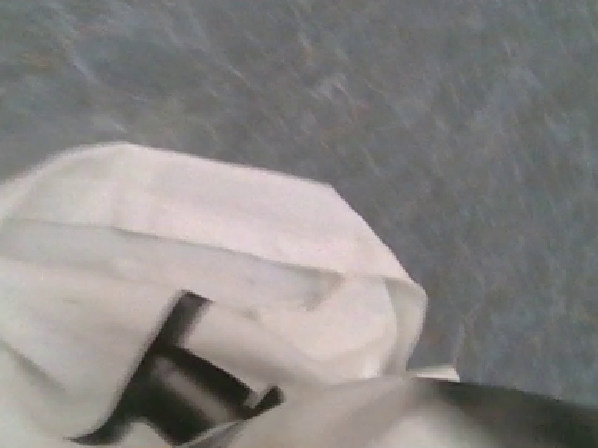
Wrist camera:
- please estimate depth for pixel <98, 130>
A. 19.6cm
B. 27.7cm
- B
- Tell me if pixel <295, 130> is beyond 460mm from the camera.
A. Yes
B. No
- B
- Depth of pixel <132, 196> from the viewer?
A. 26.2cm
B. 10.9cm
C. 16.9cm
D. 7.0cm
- A
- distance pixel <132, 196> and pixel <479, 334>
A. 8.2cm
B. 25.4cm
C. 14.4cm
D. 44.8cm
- B
